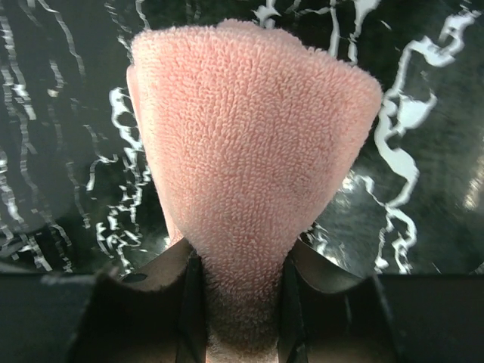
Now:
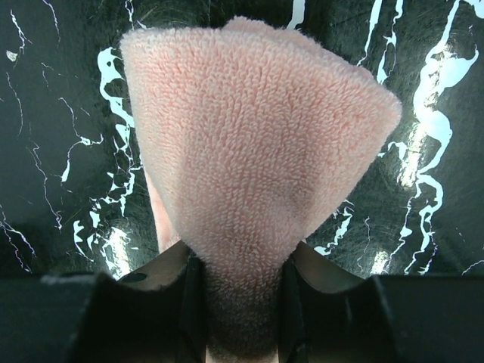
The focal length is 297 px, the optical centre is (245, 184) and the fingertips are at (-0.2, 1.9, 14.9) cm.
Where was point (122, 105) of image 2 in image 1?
[130, 132]
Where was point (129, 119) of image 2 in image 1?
[135, 143]
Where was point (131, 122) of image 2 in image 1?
[136, 146]
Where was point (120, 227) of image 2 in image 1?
[132, 231]
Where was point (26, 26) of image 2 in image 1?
[61, 71]
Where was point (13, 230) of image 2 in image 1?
[55, 225]
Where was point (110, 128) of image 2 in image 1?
[121, 150]
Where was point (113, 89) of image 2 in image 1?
[122, 120]
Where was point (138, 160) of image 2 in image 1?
[143, 177]
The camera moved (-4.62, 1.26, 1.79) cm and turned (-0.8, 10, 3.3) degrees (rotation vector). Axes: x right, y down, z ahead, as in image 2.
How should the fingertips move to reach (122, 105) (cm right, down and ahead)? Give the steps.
Match in image 1: (130, 132)
Lens distortion: small
With the camera's turn undone = (130, 132) rotated by (0.8, -10, -3.3) degrees = (62, 132)
Parallax in x = 62 - 122 = -60 px
Pixels from centre = 62 - 245 = -183 px
Depth = (focal length × move right - pixels from centre × move ahead) / parallax = (297 × (-4.62) - (-183) × 1.79) / (-60) = (-1372.14 - (-327.57)) / (-60) = -1044.57 / (-60) = 17.4 cm
Right of the camera = (x - centre x) × depth / focal length = (122 - 245) × 17.4 / 297 = -7.2 cm
Down from the camera = (y - centre y) × depth / focal length = (105 - 184) × 17.4 / 297 = -4.6 cm
Offset = (right, down, depth) - fingertips = (-7.2, -4.6, 17.4) - (-0.2, 1.9, 14.9) = (-7.0, -6.5, 2.5) cm
Would the fingertips close on that exact spot? no
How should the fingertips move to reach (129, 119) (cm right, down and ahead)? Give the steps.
Match in image 1: (135, 143)
Lens distortion: small
With the camera's turn undone = (135, 143) rotated by (0.8, -10, -3.3) degrees = (68, 144)
Parallax in x = 68 - 129 = -61 px
Pixels from centre = 68 - 245 = -177 px
Depth = (focal length × move right - pixels from centre × move ahead) / parallax = (297 × (-4.62) - (-177) × 1.79) / (-61) = (-1372.14 - (-316.83)) / (-61) = -1055.31 / (-61) = 17.3 cm
Right of the camera = (x - centre x) × depth / focal length = (129 - 245) × 17.3 / 297 = -6.8 cm
Down from the camera = (y - centre y) × depth / focal length = (119 - 184) × 17.3 / 297 = -3.8 cm
Offset = (right, down, depth) - fingertips = (-6.8, -3.8, 17.3) - (-0.2, 1.9, 14.9) = (-6.6, -5.7, 2.4) cm
Would the fingertips close on that exact spot? no
